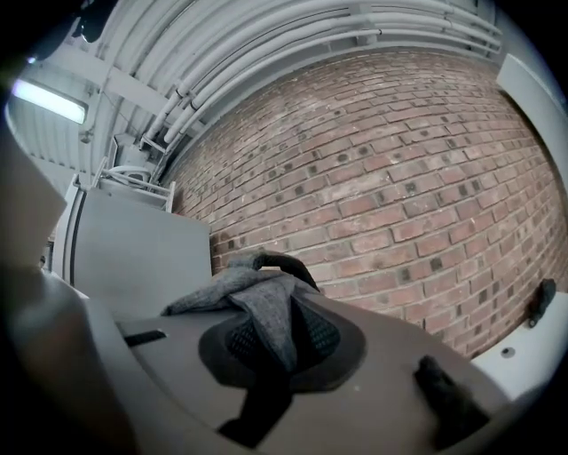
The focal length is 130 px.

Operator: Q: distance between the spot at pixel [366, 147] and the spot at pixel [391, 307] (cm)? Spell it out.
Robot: fifty-two centimetres
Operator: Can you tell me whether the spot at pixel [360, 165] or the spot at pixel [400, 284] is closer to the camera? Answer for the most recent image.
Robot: the spot at pixel [400, 284]
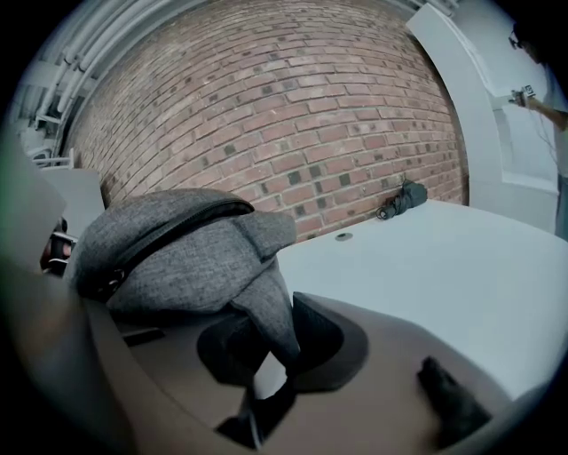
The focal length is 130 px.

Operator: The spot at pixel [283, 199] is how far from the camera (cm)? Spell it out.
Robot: forty-seven centimetres
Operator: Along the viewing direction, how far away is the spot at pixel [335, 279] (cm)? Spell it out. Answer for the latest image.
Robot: twenty-seven centimetres
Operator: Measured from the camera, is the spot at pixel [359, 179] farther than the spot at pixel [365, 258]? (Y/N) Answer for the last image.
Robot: Y
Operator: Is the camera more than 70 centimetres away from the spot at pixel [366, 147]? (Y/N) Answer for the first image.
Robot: N
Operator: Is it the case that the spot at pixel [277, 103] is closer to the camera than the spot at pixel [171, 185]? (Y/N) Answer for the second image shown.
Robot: Y
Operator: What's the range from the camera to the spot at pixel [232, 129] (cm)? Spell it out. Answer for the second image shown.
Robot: forty centimetres
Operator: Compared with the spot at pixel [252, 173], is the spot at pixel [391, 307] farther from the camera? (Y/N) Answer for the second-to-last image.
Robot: N
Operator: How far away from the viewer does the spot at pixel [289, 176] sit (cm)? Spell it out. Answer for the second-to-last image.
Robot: fifty centimetres
